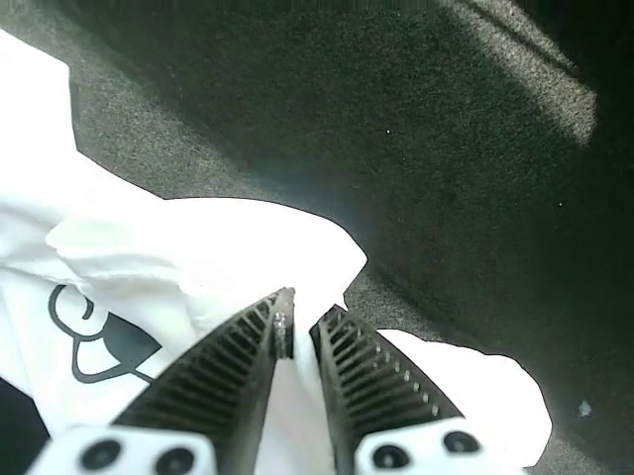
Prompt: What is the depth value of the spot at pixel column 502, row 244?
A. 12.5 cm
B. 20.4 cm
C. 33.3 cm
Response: B

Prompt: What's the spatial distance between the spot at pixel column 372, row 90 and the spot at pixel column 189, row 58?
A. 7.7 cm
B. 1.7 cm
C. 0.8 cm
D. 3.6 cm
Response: A

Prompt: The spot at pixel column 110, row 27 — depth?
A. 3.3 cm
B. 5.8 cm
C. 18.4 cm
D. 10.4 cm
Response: C

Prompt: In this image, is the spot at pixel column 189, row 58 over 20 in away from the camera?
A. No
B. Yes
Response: A

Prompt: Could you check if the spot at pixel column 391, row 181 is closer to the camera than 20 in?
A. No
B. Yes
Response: B

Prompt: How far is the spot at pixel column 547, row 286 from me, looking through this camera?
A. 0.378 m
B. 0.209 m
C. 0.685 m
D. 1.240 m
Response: B

